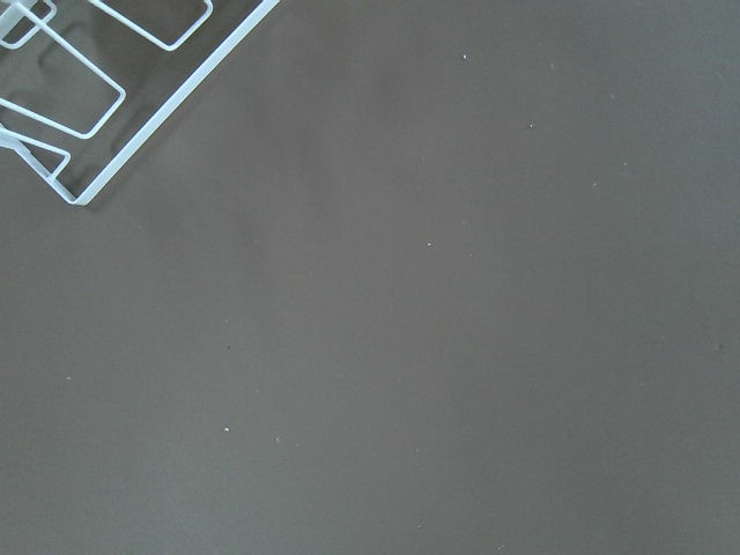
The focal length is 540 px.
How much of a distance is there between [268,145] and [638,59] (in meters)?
0.260

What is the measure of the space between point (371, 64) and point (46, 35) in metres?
0.234

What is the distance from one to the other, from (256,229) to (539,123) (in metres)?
0.210

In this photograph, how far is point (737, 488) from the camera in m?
0.375

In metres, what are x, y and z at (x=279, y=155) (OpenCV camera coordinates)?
(-0.064, -0.088, 0.379)

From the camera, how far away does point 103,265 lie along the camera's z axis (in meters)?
0.389

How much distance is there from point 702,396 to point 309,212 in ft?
0.994

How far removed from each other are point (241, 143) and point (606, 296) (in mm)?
277

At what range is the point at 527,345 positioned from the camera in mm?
377

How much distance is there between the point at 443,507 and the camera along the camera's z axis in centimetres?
38.5

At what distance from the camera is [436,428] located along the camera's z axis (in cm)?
38.3

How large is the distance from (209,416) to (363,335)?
0.415 ft

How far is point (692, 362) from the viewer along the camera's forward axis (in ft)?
1.223

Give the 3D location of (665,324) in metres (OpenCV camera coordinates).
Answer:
(0.204, 0.030, 0.372)

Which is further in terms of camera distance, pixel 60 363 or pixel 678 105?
pixel 60 363

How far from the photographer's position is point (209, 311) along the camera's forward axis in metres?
0.387

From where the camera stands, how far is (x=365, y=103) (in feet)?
1.229

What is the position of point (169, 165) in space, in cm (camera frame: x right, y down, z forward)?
(-14.3, -8.2, 38.3)

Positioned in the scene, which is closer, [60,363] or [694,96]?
[694,96]

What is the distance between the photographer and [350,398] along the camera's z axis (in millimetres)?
385
